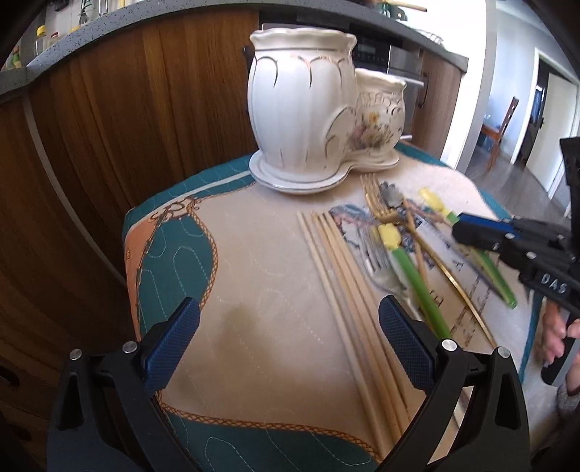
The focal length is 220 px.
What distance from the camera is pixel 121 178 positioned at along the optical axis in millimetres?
345

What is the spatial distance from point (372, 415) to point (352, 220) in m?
0.15

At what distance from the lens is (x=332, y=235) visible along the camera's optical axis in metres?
0.18

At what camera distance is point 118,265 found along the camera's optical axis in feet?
1.50

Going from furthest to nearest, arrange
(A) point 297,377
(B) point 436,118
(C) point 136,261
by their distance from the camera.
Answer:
1. (B) point 436,118
2. (C) point 136,261
3. (A) point 297,377

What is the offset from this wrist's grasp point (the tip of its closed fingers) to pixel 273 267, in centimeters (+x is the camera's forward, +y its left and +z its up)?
(2.8, 0.9, 1.4)

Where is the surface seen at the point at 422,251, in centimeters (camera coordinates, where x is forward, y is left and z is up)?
(16.6, -11.6, -1.1)

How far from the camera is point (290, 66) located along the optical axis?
118mm

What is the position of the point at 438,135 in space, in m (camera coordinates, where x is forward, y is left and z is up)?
(0.828, -0.745, 0.503)

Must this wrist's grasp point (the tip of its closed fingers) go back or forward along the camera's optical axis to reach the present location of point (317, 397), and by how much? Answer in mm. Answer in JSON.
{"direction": "back", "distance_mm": 32}

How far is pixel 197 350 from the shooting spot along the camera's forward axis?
114mm

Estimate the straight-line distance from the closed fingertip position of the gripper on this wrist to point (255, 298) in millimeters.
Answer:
24

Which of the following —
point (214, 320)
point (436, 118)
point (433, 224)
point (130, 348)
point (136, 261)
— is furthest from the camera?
point (436, 118)

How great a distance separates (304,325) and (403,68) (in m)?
0.77

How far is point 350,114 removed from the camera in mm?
151

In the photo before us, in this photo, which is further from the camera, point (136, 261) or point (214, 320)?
point (136, 261)

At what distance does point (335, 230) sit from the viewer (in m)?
0.18

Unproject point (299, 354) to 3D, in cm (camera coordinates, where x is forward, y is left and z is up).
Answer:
(11.6, -0.7, -6.7)

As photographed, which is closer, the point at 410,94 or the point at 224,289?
the point at 224,289

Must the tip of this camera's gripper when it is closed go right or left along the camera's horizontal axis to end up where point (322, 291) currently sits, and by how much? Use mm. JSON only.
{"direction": "right", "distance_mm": 24}

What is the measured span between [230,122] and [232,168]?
226 mm

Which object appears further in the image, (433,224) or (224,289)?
(433,224)

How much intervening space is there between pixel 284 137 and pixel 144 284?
156mm

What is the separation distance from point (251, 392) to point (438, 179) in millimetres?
314

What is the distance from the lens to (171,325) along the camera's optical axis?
0.264 feet

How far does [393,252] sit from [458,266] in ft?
0.23

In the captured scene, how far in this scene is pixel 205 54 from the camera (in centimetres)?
27.7
